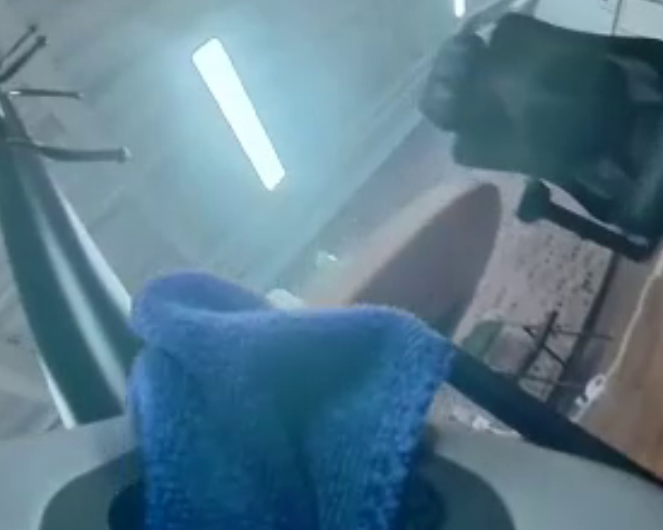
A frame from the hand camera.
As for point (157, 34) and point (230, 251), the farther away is point (230, 251).
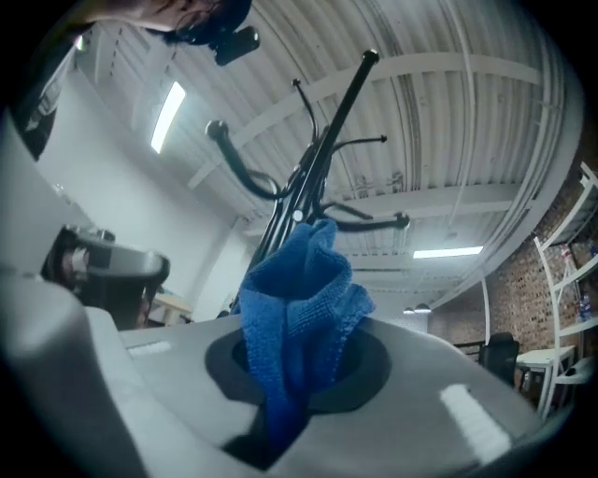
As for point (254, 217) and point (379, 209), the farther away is point (254, 217).
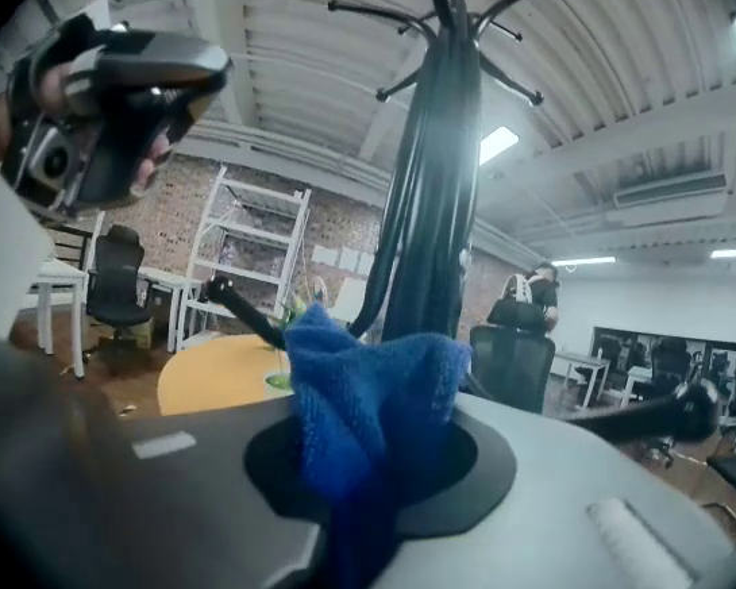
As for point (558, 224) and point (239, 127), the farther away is point (558, 224).
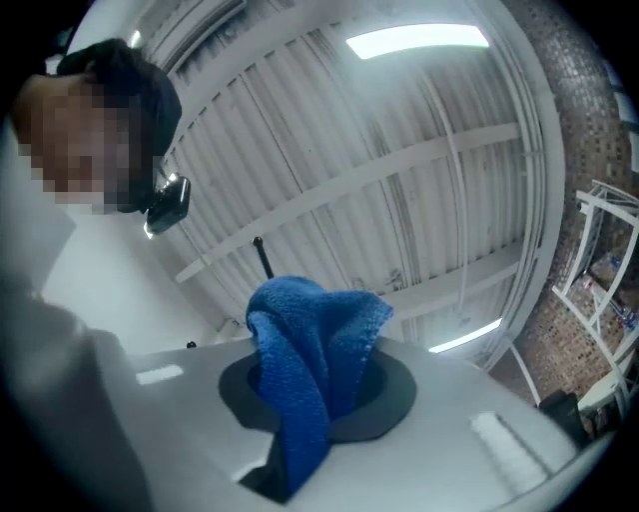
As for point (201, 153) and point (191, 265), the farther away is point (191, 265).
